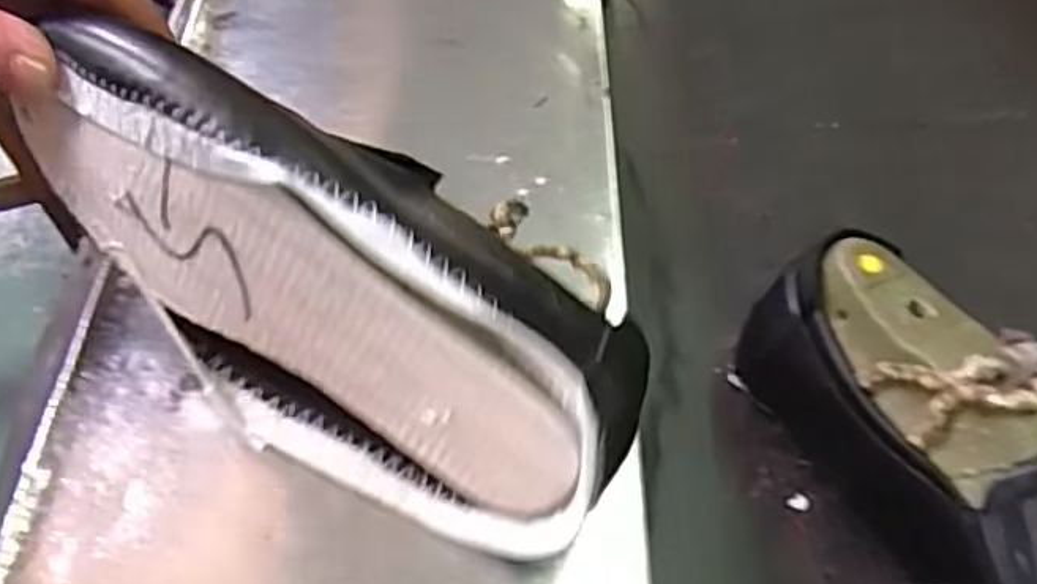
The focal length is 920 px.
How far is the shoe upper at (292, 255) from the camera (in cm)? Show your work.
Endpoints: (16, 107), (638, 426)
True size ≈ 24.1 cm
Apparent size = sqrt((638 - 16)^2 + (426 - 107)^2) = 699 px
Depth = focal length * true size / apparent size = 920 * 24.1 / 699 = 31.7 cm
